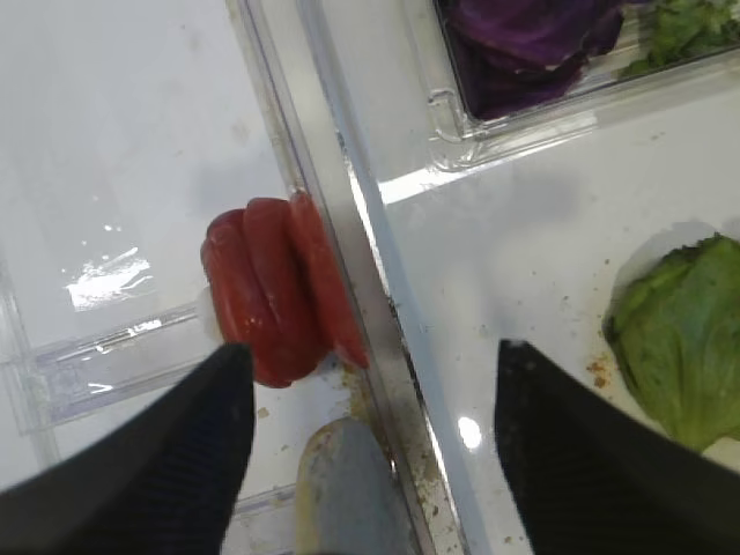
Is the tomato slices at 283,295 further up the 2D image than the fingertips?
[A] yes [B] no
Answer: [A] yes
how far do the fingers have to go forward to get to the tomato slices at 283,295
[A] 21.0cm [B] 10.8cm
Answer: [B] 10.8cm
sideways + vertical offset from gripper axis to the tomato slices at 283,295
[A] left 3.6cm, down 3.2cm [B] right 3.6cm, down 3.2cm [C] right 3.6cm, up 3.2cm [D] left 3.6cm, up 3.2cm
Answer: [A] left 3.6cm, down 3.2cm
